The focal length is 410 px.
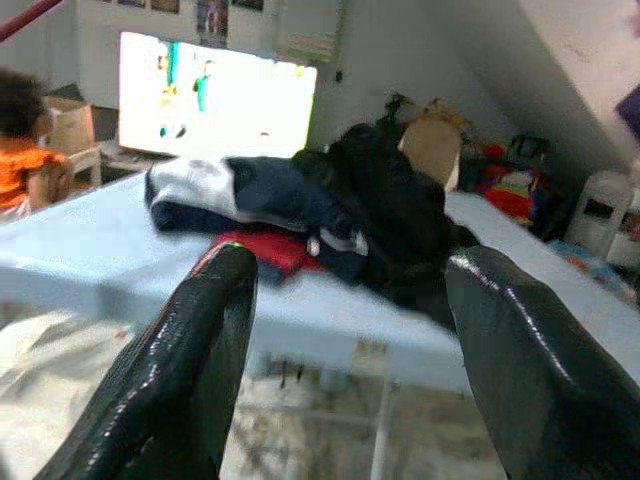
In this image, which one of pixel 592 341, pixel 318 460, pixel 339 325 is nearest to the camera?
pixel 592 341

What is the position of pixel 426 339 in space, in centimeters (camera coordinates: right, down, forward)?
(9.6, 9.1, 36.3)

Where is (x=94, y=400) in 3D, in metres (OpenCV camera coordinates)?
(-0.033, 0.024, 0.059)

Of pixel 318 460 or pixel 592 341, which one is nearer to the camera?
pixel 592 341

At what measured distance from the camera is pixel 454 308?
98 millimetres

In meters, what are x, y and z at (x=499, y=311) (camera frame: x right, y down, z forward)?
(0.033, 0.014, 0.075)

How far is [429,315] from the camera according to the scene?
0.390 m

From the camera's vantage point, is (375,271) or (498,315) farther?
(375,271)

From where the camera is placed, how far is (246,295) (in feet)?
0.278

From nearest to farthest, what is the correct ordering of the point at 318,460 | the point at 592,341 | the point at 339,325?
the point at 592,341, the point at 339,325, the point at 318,460

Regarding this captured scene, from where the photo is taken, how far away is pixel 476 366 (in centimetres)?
8.5

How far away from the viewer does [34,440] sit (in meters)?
0.988

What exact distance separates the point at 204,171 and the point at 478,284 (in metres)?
0.423

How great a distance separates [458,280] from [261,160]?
39.1 centimetres

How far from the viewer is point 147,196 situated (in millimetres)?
476

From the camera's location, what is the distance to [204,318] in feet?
0.215

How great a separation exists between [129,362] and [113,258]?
34.9 cm

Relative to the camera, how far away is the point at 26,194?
1.351 metres

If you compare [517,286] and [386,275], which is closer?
[517,286]

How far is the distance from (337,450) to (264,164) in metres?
0.921

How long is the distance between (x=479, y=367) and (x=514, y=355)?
0.60 inches

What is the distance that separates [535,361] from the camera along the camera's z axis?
0.064m

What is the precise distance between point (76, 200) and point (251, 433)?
85.0 centimetres
